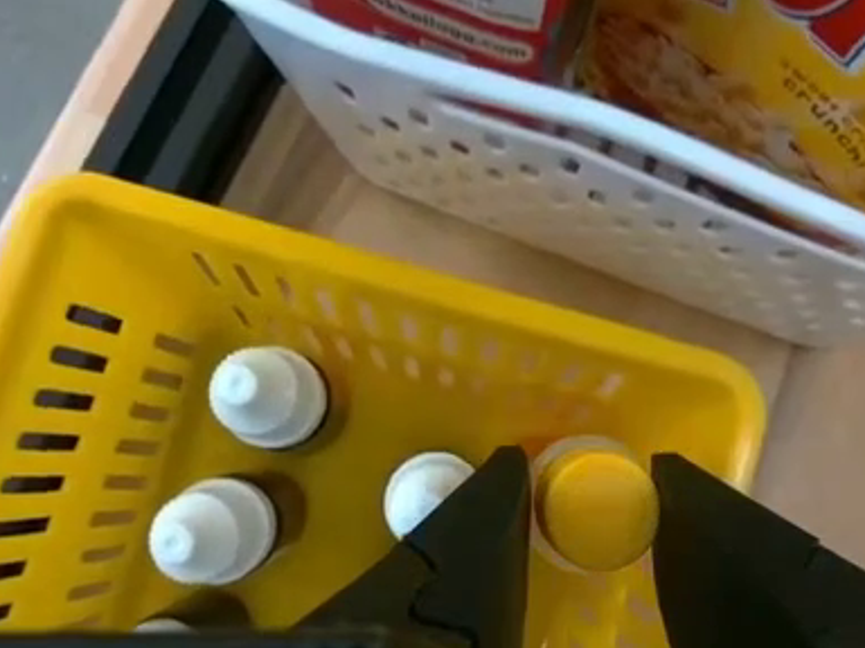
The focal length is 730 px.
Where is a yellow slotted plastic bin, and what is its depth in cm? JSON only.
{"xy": [147, 280], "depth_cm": 13.2}
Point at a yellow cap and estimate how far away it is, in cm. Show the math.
Pixel: (598, 507)
Opposite edges: (596, 451), (596, 570)
Apparent span = 570 - 451 = 119 px
Physical span ≈ 1.6 cm
Distance = focal length × physical span / apparent span = 730 × 1.6 / 119 = 9.8 cm
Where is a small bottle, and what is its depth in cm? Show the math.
Pixel: (429, 478)
Opposite edges: (386, 517), (451, 455)
Apparent span = √((451 - 386)² + (517 - 455)²) = 90 px
Physical span ≈ 1.5 cm
Distance = focal length × physical span / apparent span = 730 × 1.5 / 90 = 12.2 cm
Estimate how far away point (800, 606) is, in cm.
6.2
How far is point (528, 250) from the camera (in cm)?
16.5
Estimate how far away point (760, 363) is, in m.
0.17
